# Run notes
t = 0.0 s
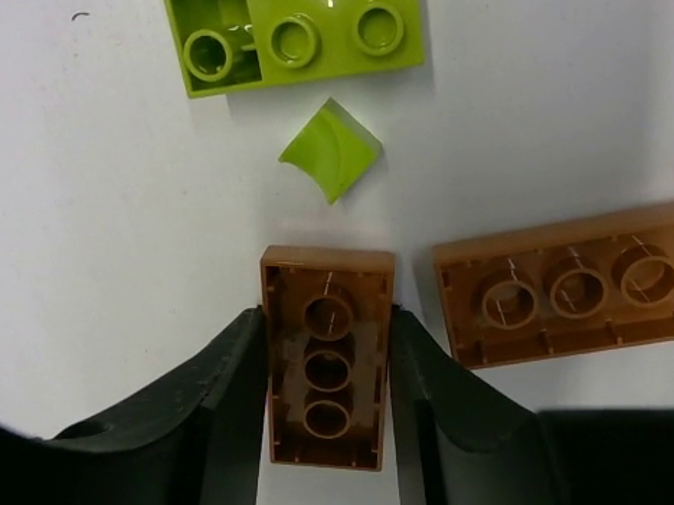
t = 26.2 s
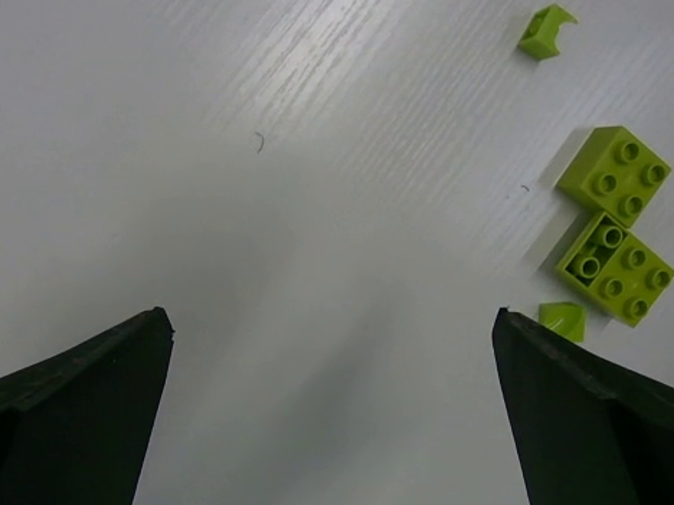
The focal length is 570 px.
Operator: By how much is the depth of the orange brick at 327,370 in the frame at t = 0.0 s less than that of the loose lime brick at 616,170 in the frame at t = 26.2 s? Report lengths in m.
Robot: 0.090 meters
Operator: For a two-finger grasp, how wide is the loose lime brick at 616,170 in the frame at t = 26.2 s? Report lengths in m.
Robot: 0.036 meters
